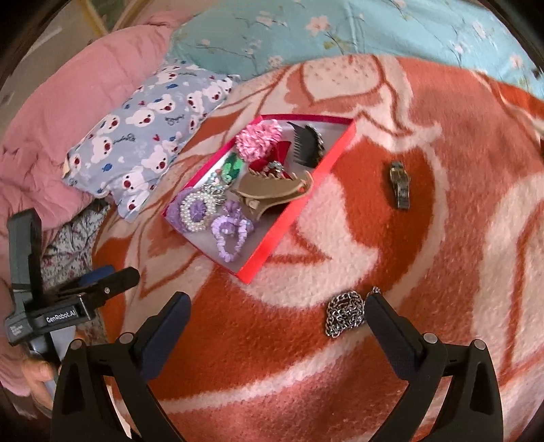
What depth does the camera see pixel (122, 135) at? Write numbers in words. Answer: Thirty-six centimetres
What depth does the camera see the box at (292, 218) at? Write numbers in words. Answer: Twenty-four centimetres
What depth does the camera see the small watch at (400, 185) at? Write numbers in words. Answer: Twenty-two centimetres
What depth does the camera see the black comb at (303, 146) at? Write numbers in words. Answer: Twenty-eight centimetres
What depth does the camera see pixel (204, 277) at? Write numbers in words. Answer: Twenty-four centimetres
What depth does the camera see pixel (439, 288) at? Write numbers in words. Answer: Thirteen centimetres
